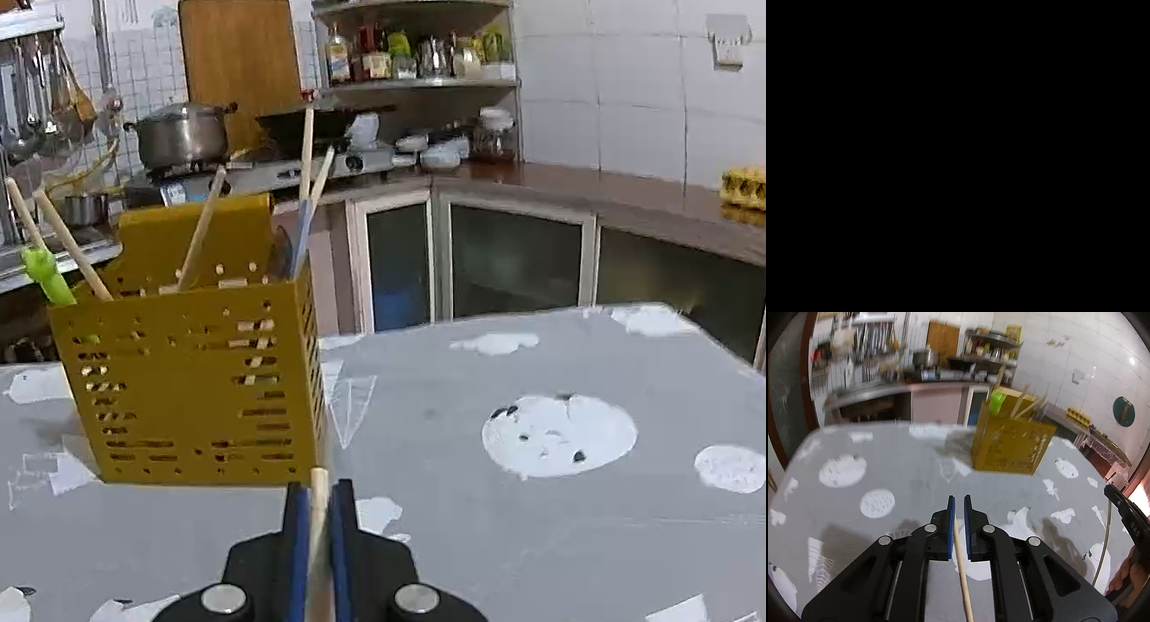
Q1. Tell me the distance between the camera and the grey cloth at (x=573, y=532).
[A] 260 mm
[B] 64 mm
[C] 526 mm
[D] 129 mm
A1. A

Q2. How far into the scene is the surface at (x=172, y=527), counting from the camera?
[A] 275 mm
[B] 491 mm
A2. A

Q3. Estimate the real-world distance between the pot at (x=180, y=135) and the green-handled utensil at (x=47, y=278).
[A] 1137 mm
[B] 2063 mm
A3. A

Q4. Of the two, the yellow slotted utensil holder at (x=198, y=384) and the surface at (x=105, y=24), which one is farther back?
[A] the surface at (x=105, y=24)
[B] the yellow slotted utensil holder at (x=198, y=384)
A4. A

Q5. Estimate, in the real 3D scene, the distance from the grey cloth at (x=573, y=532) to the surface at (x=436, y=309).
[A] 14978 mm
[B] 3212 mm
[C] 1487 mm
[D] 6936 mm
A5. C

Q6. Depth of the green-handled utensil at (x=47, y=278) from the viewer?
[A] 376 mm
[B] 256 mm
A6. B

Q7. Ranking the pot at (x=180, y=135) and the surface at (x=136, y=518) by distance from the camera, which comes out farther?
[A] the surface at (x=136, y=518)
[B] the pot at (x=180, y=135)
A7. B

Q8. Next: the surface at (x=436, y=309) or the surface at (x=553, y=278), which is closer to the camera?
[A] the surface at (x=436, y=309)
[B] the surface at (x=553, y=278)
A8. B

